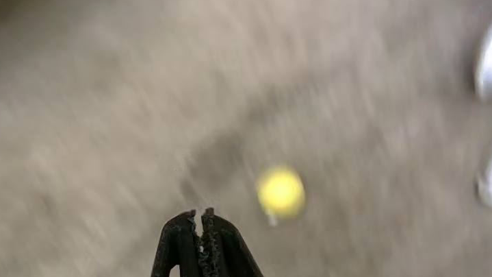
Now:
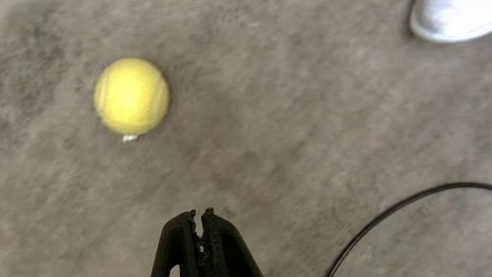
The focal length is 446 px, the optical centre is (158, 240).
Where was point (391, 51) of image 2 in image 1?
[464, 200]
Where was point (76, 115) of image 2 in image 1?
[241, 198]
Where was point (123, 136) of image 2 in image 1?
[268, 219]
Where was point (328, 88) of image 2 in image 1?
[415, 216]
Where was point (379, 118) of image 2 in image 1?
[451, 243]
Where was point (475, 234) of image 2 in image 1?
out of view
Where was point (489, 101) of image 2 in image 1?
out of view
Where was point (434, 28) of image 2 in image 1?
out of view
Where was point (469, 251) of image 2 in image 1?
out of view
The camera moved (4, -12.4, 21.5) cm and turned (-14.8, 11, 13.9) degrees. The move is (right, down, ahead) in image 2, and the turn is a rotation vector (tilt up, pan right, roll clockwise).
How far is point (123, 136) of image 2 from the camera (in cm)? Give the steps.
Match in image 1: (268, 219)
Lens distortion: small
Without the rotation = (268, 219) rotated by (14.8, -11, -13.9) degrees = (161, 86)
Shift in y = 86 − 136 = -50 px
Pixels from centre = 86 − 240 = -154 px
Depth = (focal length × move down − pixels from centre × move ahead) ÷ shift = (446 × (-12.4) − (-154) × 21.5) ÷ (-50) = (-5530.4 − (-3311)) ÷ (-50) = -2219.4 ÷ (-50) = 44.4 cm
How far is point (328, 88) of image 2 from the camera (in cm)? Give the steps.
Match in image 1: (415, 216)
Lens distortion: small
Without the rotation = (415, 216) rotated by (14.8, -11, -13.9) degrees = (297, 53)
Shift in y = 53 − 88 = -35 px
Pixels from centre = 53 − 240 = -187 px
Depth = (focal length × move down − pixels from centre × move ahead) ÷ shift = (446 × (-12.4) − (-187) × 21.5) ÷ (-35) = (-5530.4 − (-4020.5)) ÷ (-35) = -1509.9 ÷ (-35) = 43.1 cm
